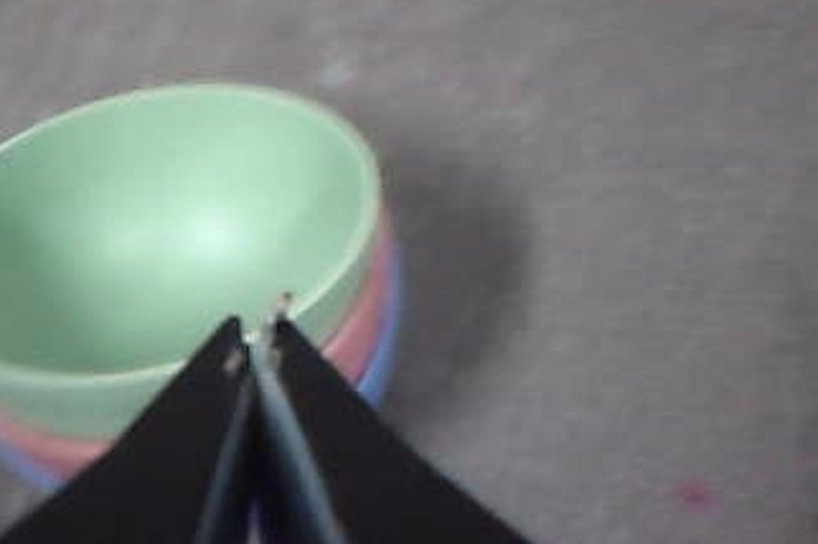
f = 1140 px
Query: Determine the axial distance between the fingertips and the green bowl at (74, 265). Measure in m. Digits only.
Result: 0.272
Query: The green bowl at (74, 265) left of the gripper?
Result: Yes.
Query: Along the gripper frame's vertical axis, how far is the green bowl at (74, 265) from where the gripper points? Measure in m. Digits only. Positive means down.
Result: 0.136
